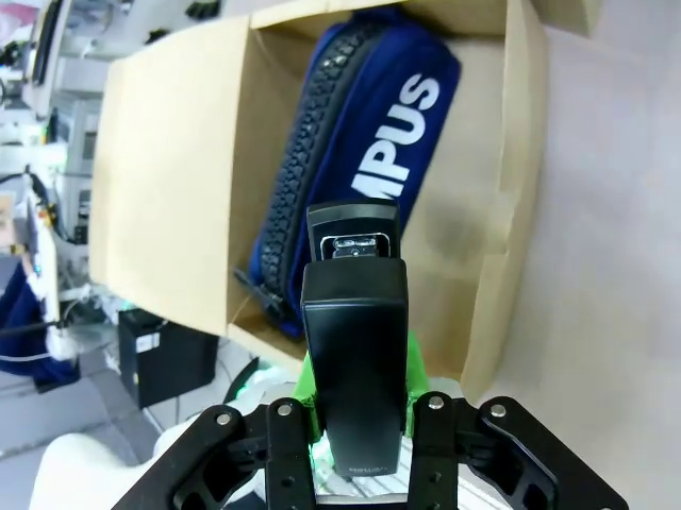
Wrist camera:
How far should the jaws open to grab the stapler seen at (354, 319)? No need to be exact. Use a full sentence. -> The stapler seen at (354, 319) has a width of 26 millimeters.
